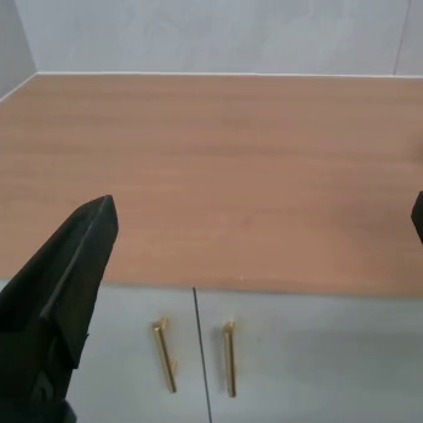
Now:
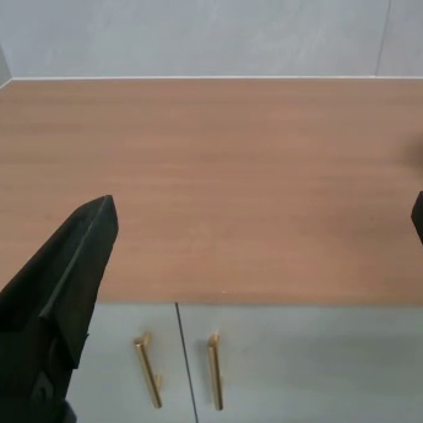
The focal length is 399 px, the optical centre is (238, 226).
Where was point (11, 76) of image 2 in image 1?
[36, 70]
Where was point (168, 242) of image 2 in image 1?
[186, 230]
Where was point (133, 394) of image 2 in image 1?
[146, 379]
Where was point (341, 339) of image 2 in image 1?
[352, 330]
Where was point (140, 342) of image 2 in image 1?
[158, 326]
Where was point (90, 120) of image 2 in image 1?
[111, 114]
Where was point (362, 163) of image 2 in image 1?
[377, 160]
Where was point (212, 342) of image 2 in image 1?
[228, 328]
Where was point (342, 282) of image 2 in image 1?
[355, 273]
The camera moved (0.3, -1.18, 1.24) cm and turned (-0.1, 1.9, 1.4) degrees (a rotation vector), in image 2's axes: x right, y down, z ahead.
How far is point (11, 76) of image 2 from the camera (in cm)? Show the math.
In image 1: (36, 70)
Lens distortion: small
Without the rotation = (36, 70) rotated by (0.1, -1.9, -1.4) degrees = (15, 72)
Shift in x = 15 - 11 = 4 px, too small to triangulate
Estimated depth: about 88.3 cm
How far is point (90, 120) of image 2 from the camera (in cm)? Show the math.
In image 1: (111, 114)
Lens distortion: small
Without the rotation = (111, 114) rotated by (0.1, -1.9, -1.4) degrees = (93, 115)
Shift in y = 115 - 120 = -5 px, too small to triangulate
Estimated depth: about 71.3 cm
